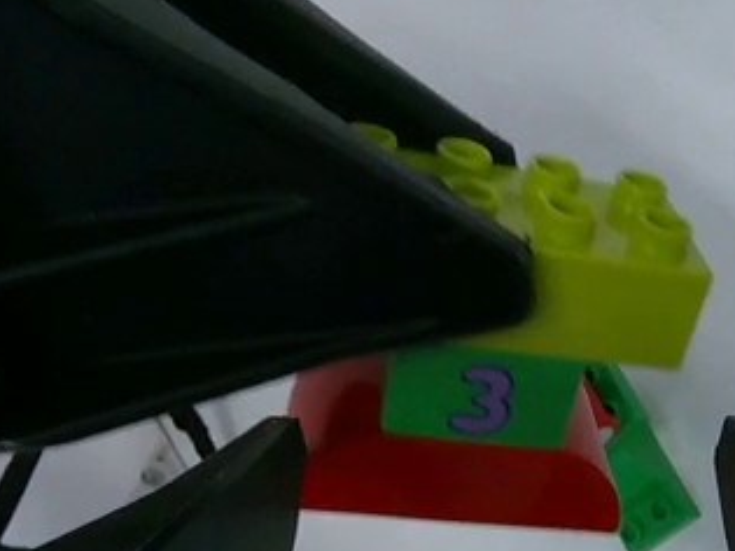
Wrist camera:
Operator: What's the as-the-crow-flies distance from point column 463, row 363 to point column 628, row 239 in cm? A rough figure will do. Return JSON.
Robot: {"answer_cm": 3}
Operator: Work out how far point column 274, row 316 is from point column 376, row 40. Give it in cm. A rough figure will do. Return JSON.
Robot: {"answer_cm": 39}
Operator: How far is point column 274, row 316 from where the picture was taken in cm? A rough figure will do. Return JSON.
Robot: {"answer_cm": 13}
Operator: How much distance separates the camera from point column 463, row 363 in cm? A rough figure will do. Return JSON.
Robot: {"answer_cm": 15}
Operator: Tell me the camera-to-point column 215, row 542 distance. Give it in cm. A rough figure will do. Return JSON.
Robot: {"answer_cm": 11}
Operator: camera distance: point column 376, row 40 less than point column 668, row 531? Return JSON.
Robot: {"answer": false}
